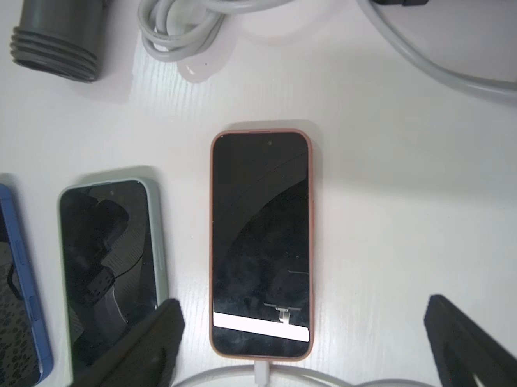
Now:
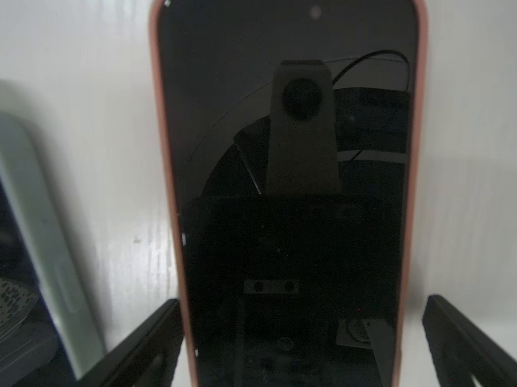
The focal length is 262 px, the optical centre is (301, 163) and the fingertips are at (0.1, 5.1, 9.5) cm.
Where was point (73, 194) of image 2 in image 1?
[169, 214]
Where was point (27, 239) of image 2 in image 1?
[152, 233]
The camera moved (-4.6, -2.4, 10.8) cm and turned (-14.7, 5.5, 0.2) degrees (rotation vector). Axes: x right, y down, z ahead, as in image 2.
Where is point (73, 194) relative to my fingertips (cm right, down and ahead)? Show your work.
In image 1: (169, 214)
Lens distortion: small
With the camera's turn undone = (169, 214) rotated by (14.7, -5.5, -0.2) degrees = (138, 148)
Disparity in x = 138 − 73 = 65 px
Pixels from centre = 138 − 301 = -163 px
Depth = (focal length × move right − pixels from centre × move ahead) / disparity = (262 × (-4.6) − (-163) × 10.8) / 65 = (-1205.2 − (-1760.4)) / 65 = 555.2 / 65 = 8.5 cm
Right of the camera = (x − centre x) × depth / focal length = (73 − 301) × 8.5 / 262 = -7.4 cm
Down from the camera = (y − centre y) × depth / focal length = (194 − 163) × 8.5 / 262 = 1.0 cm
From the fingertips = (right, down, depth) − fingertips = (-7.4, 1.0, 8.5) − (0.1, 5.1, 9.5) = (-7.5, -4.1, -1.0) cm
If I closed now, would that point be between the fingertips? no
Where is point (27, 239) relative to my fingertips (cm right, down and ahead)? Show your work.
In image 1: (152, 233)
Lens distortion: small
With the camera's turn undone = (152, 233) rotated by (14.7, -5.5, -0.2) degrees = (123, 167)
Disparity in x = 123 − 27 = 96 px
Pixels from centre = 123 − 301 = -178 px
Depth = (focal length × move right − pixels from centre × move ahead) / disparity = (262 × (-4.6) − (-178) × 10.8) / 96 = (-1205.2 − (-1922.4)) / 96 = 717.2 / 96 = 7.5 cm
Right of the camera ≈ -7.9 cm
Down from the camera ≈ 2.0 cm
From the fingertips = (right, down, depth) − fingertips = (-7.9, 2.0, 7.5) − (0.1, 5.1, 9.5) = (-8.0, -3.1, -2.0) cm
If I closed now, would that point be between the fingertips? no
